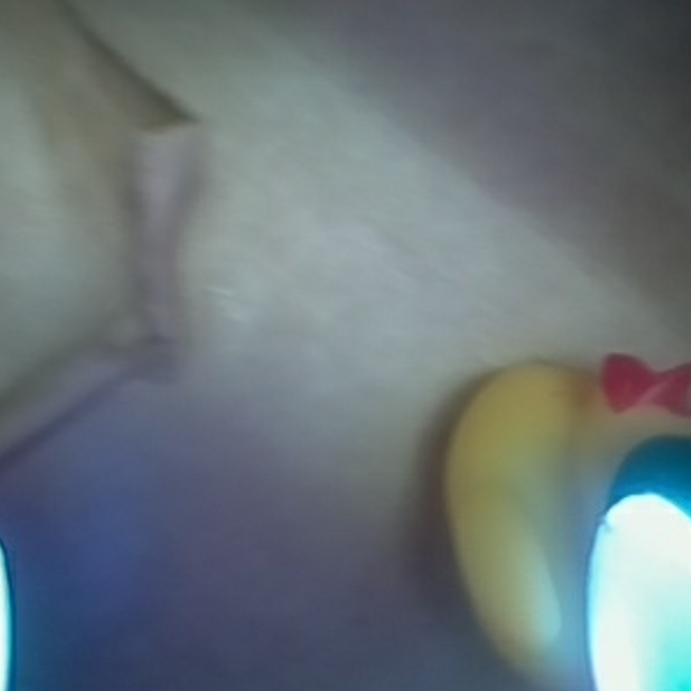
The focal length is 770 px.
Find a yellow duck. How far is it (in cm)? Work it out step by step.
Pixel: (542, 437)
Edge pixels: (485, 636), (595, 373)
Size in the image = sqrt((595 - 485)^2 + (636 - 373)^2) = 285 px
Real size ≈ 3.4 cm
Depth = focal length * real size / size in the image = 770 * 3.4 / 285 = 9.2 cm
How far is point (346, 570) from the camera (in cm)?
8.8
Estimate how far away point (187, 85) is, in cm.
9.3
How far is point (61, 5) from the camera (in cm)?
9.3
